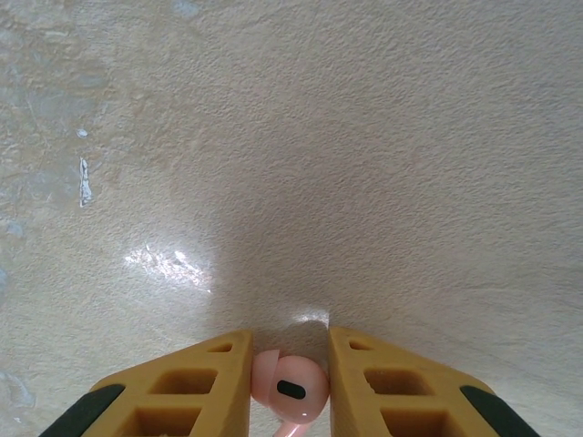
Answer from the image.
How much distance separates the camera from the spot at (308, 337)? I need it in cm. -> 9 centimetres from the camera.
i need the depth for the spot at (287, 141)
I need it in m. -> I'd say 0.08 metres.
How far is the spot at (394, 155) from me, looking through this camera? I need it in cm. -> The spot at (394, 155) sits about 8 centimetres away.
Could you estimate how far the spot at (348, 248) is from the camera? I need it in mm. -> Depth: 84 millimetres.
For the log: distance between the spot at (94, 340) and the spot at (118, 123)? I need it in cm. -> 6 centimetres
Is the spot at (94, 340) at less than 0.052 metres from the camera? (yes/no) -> No.
